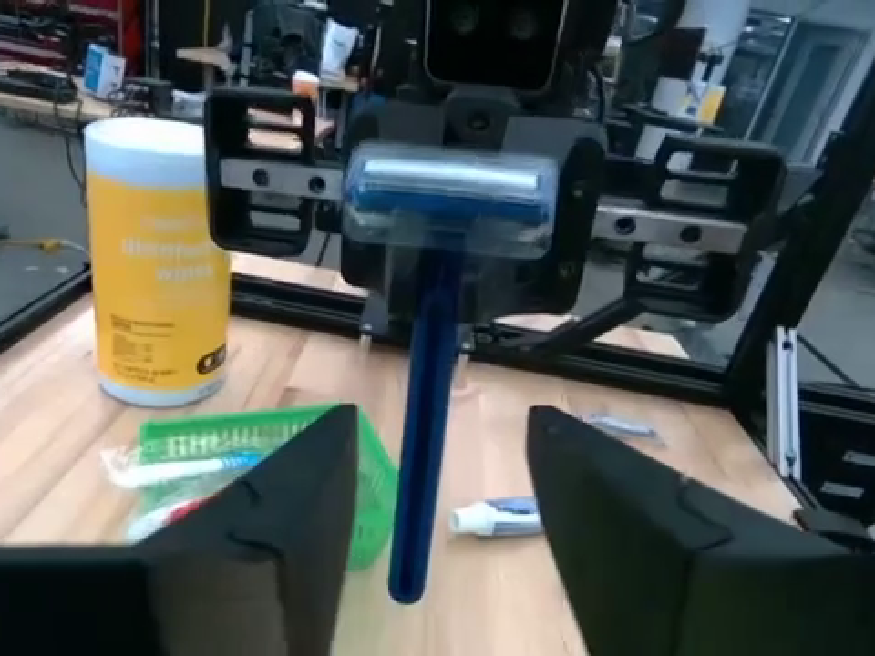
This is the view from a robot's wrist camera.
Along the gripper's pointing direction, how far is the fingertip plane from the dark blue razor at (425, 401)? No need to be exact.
2cm

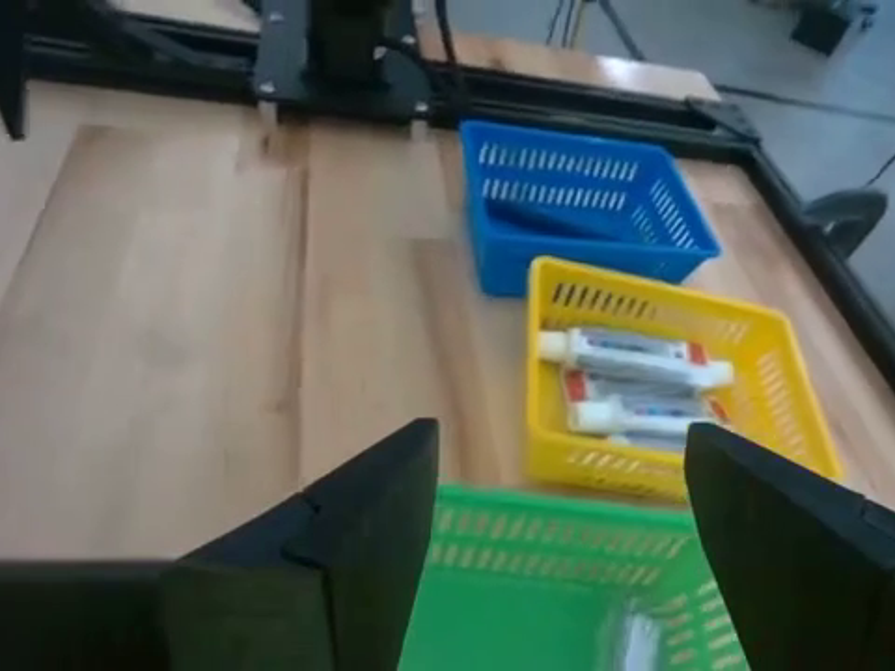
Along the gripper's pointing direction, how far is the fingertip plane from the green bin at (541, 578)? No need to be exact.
12cm

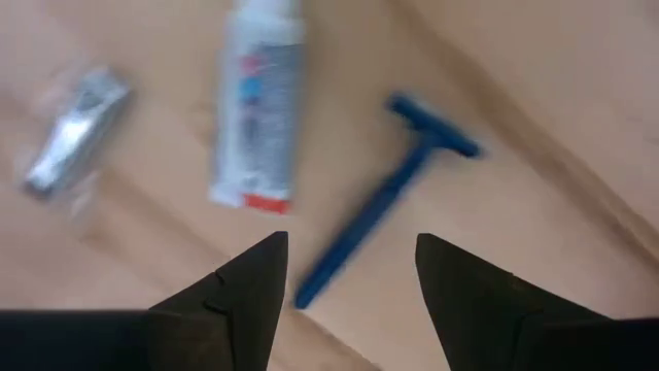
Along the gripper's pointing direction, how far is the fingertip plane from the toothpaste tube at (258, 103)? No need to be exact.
3cm

